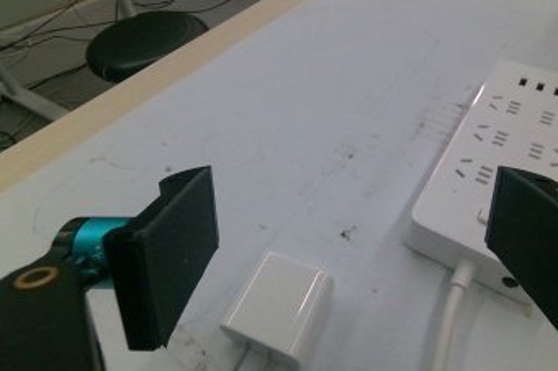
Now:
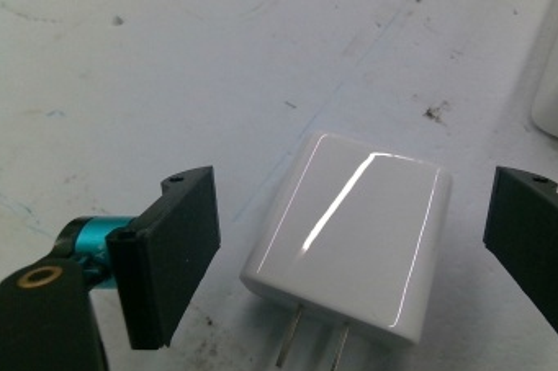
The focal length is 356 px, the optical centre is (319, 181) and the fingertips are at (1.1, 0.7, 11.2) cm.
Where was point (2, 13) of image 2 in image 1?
[102, 164]
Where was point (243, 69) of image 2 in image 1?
[237, 203]
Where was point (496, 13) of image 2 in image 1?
[398, 166]
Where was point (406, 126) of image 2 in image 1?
[327, 242]
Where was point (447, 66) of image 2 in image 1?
[360, 202]
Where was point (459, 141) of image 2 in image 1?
[357, 252]
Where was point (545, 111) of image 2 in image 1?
[406, 236]
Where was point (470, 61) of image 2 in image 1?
[375, 199]
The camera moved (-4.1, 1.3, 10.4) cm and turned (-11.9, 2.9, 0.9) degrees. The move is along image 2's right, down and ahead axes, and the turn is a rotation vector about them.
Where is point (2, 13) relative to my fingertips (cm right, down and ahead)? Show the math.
Match in image 1: (102, 164)
Lens distortion: small
Corrected for the turn = (102, 164) rotated by (11.9, -2.9, -0.9) degrees = (68, 90)
Parallax in y = 90 - 13 = 77 px
Pixels from centre = 90 - 181 = -91 px
Depth = (focal length × move down - pixels from centre × move ahead) / parallax = (356 × 1.3 - (-91) × 10.4) / 77 = (462.8 - (-946.4)) / 77 = 1409.2 / 77 = 18.3 cm
Right of the camera = (x - centre x) × depth / focal length = (2 - 319) × 18.3 / 356 = -16.3 cm
Down from the camera = (y - centre y) × depth / focal length = (13 - 181) × 18.3 / 356 = -8.6 cm
Offset = (right, down, depth) - fingertips = (-16.3, -8.6, 18.3) - (1.1, 0.7, 11.2) = (-17.4, -9.3, 7.1) cm
Between the fingers? no
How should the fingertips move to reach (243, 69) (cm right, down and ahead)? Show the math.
Match in image 1: (237, 203)
Lens distortion: small
Corrected for the turn = (237, 203) rotated by (11.9, -2.9, -0.9) degrees = (217, 130)
Parallax in y = 130 - 69 = 61 px
Pixels from centre = 130 - 181 = -51 px
Depth = (focal length × move down - pixels from centre × move ahead) / parallax = (356 × 1.3 - (-51) × 10.4) / 61 = (462.8 - (-530.4)) / 61 = 993.2 / 61 = 16.3 cm
Right of the camera = (x - centre x) × depth / focal length = (243 - 319) × 16.3 / 356 = -3.5 cm
Down from the camera = (y - centre y) × depth / focal length = (69 - 181) × 16.3 / 356 = -5.1 cm
Offset = (right, down, depth) - fingertips = (-3.5, -5.1, 16.3) - (1.1, 0.7, 11.2) = (-4.6, -5.8, 5.1) cm
Between the fingers? no
